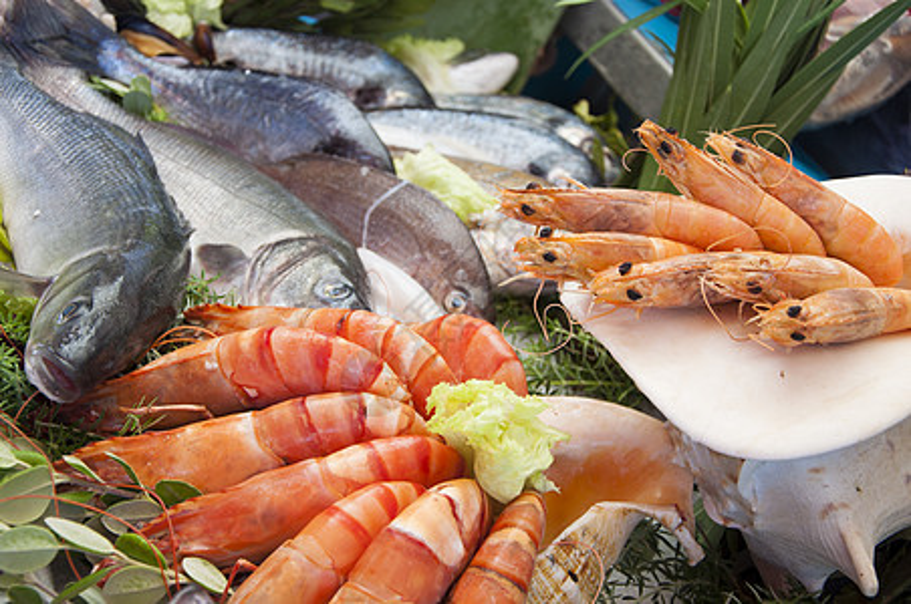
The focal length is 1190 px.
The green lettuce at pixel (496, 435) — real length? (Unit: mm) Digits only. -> 56
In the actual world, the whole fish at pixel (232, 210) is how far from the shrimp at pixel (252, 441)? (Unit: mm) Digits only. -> 209
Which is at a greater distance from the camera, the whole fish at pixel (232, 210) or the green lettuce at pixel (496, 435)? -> whole fish
